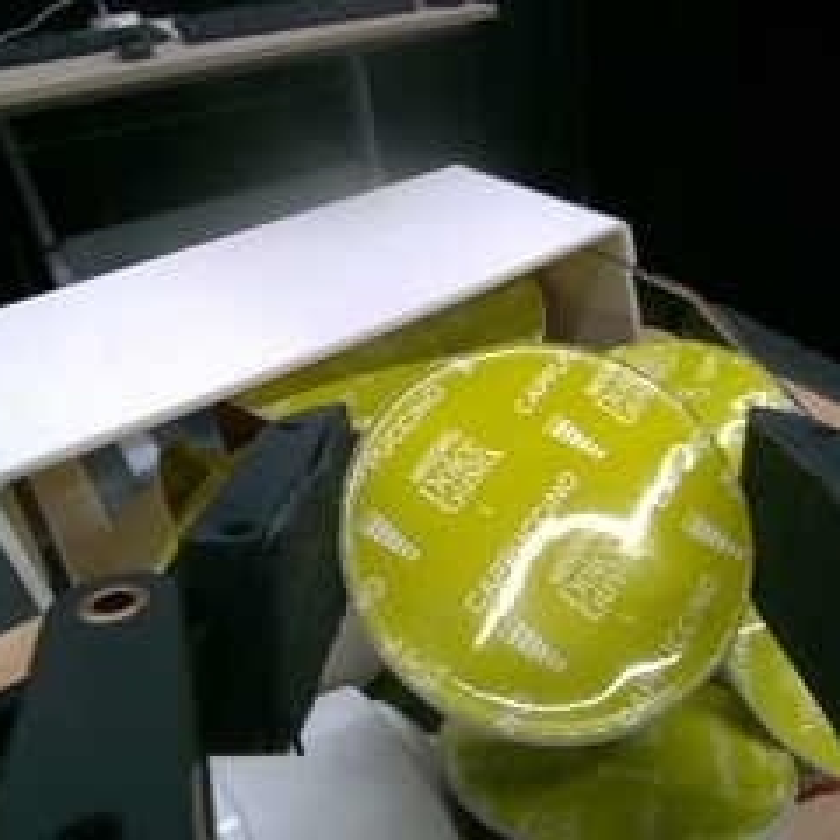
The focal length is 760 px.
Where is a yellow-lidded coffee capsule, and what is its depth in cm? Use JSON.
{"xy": [547, 526], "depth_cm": 8.2}
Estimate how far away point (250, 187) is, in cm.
175.0
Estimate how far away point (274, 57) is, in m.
1.260
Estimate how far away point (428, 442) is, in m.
0.085
